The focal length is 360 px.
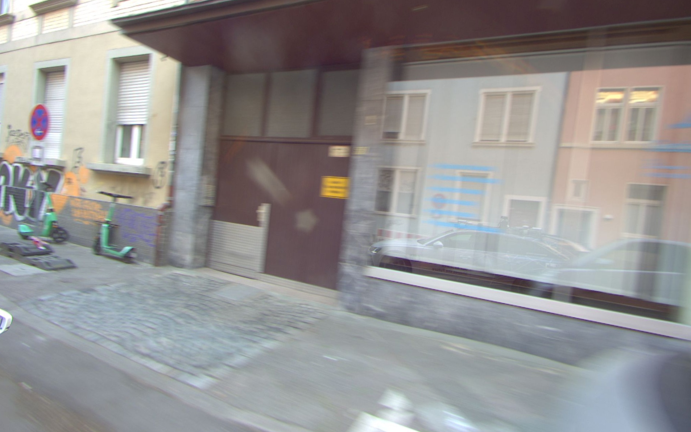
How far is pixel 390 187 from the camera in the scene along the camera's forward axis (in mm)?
5003

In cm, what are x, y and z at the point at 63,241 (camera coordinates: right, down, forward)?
(-580, 50, 738)

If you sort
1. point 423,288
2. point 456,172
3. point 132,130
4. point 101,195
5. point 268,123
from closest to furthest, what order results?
point 423,288, point 456,172, point 268,123, point 101,195, point 132,130

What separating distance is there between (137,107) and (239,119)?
2.57m

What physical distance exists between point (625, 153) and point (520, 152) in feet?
3.44

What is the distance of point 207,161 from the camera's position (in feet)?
20.4

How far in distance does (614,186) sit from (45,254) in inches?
329

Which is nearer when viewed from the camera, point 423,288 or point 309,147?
point 423,288

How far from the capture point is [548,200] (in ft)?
13.9

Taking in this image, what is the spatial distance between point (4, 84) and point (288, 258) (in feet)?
31.3

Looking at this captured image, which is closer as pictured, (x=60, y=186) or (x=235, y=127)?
(x=235, y=127)

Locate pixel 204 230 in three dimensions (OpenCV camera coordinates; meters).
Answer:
(-2.50, 0.25, 6.32)

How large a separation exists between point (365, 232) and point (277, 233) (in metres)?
1.75

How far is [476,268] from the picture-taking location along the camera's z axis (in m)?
4.56

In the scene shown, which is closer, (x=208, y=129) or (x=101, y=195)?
(x=208, y=129)

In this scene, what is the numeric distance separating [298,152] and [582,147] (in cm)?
372

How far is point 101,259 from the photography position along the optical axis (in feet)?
20.9

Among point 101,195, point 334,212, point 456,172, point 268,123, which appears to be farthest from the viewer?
point 101,195

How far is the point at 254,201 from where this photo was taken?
601 cm

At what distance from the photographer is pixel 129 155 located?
789 centimetres

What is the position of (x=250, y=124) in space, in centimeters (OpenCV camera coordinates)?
(-163, -150, 619)

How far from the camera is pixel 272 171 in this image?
584 cm

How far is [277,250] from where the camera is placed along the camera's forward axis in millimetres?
5763
